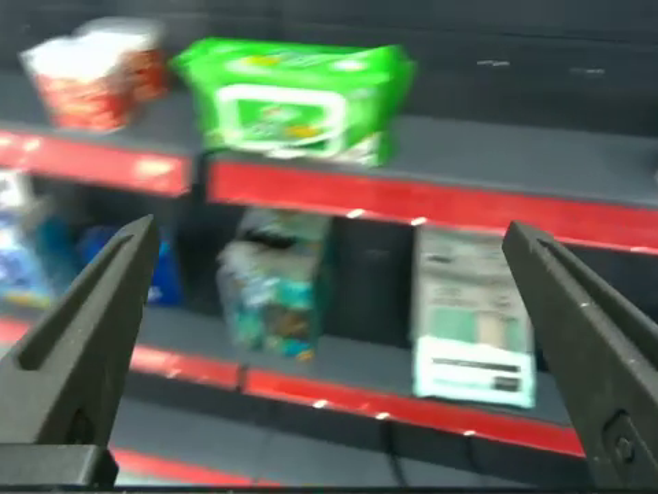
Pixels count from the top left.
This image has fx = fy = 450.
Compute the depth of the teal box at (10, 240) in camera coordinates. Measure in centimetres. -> I'd estimate 68.7 cm.
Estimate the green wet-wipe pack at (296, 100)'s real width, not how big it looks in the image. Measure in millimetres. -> It measures about 106 mm.
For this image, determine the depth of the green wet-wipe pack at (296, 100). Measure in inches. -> 15.9 in, roughly.
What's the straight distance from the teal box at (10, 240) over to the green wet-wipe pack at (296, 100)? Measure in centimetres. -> Approximately 53.5 cm.
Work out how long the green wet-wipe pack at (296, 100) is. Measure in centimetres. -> Maybe 19.1 cm.
